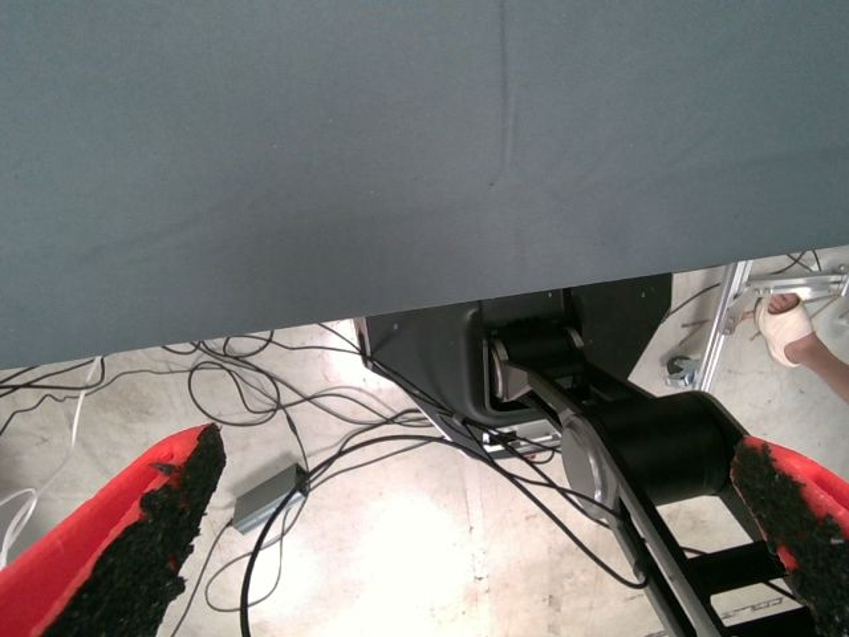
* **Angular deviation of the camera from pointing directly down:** 28°
